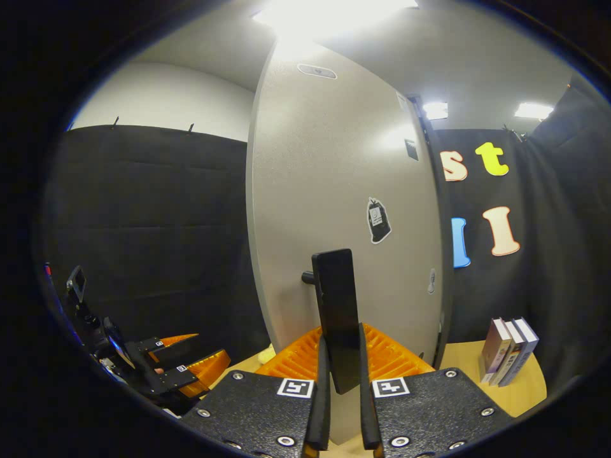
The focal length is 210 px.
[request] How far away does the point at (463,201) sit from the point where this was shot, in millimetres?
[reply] 797mm
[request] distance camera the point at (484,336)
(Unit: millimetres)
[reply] 568mm
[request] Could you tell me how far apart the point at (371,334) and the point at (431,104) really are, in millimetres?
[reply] 2780mm
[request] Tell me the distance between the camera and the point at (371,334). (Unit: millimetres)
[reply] 130mm
